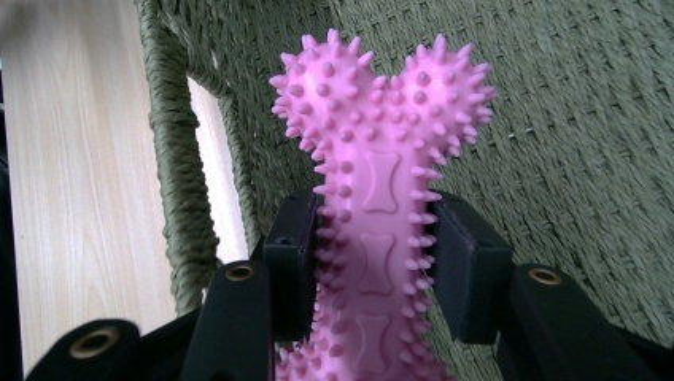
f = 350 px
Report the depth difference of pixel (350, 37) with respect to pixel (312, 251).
approx. 14.6 cm
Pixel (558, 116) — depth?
approx. 18.2 cm
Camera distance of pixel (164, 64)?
approx. 11.0 cm
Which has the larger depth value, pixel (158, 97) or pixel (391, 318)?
pixel (158, 97)
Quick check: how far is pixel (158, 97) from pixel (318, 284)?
approx. 7.6 cm
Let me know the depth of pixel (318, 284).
approx. 7.9 cm
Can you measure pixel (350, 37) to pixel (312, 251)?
approx. 18.4 cm
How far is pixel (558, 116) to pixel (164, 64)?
approx. 18.7 cm
